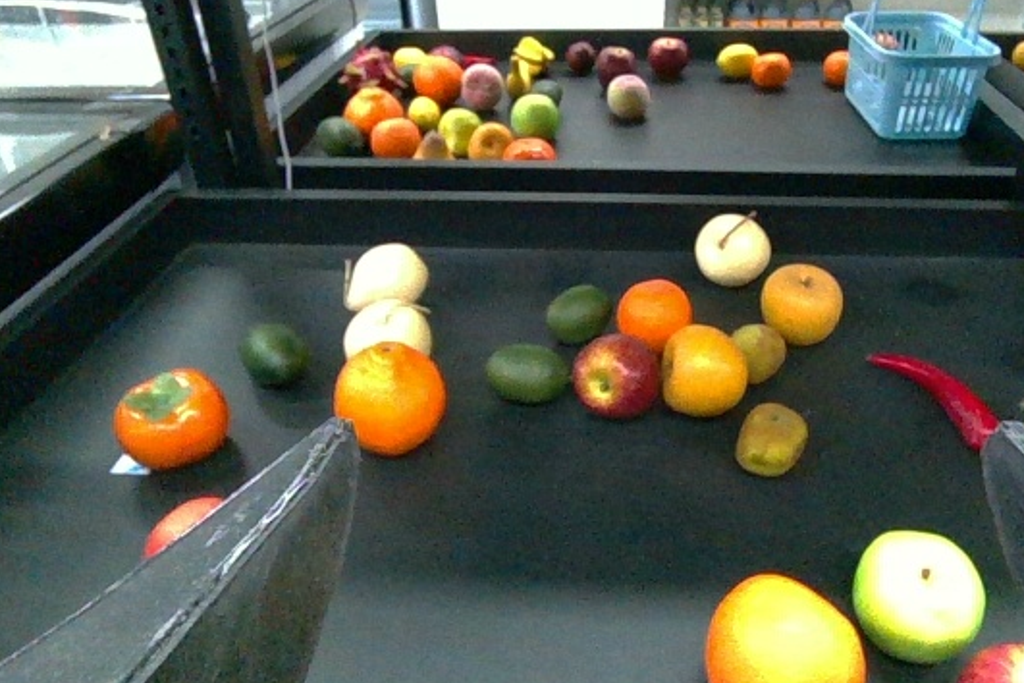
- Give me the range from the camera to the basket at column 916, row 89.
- It's 1.424 meters away.
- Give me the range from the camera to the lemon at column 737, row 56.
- It's 1.841 meters away.
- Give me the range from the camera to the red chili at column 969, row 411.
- It's 0.728 meters away.
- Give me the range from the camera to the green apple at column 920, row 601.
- It's 0.509 meters away.
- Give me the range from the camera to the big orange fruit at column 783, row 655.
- It's 0.452 meters away.
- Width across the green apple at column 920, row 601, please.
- 0.085 meters or so.
